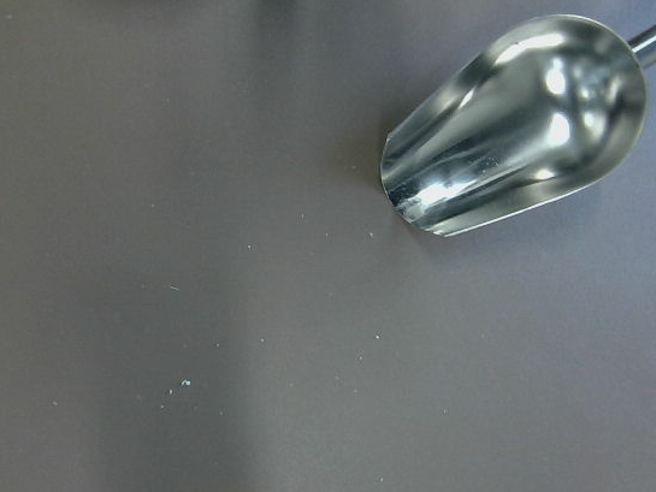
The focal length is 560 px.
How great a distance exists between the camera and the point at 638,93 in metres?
0.31

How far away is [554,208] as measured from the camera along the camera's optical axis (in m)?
0.35

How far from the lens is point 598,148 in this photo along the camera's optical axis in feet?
1.05

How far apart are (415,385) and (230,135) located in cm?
19.1

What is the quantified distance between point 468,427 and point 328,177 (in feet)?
0.58

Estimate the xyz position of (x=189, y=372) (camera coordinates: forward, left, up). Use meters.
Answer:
(0.335, 0.084, -0.077)

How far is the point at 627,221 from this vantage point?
35.4 centimetres

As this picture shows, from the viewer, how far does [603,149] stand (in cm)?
31.8

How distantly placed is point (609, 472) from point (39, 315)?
363 mm

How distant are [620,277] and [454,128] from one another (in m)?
0.14

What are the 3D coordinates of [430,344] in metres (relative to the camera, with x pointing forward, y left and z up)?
(0.345, -0.063, -0.061)

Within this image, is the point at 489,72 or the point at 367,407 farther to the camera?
the point at 367,407

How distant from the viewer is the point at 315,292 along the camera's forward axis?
341mm

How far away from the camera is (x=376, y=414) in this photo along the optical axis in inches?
13.50

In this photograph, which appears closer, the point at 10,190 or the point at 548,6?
the point at 10,190

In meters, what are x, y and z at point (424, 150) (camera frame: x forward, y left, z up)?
(0.326, -0.056, 0.055)

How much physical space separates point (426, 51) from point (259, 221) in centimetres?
14.8

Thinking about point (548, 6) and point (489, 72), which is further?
point (548, 6)

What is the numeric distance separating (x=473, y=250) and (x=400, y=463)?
0.14m

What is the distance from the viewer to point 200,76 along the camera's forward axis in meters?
0.34

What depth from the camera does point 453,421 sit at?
1.136 ft
